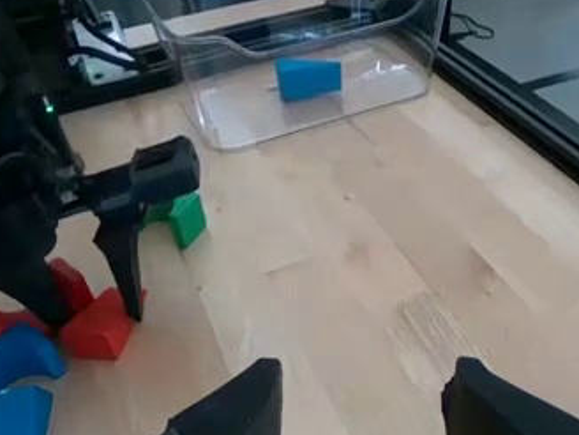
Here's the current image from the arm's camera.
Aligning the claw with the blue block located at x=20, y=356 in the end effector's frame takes 18 cm to the left and 10 cm down.
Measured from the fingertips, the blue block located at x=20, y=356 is 29 cm away.
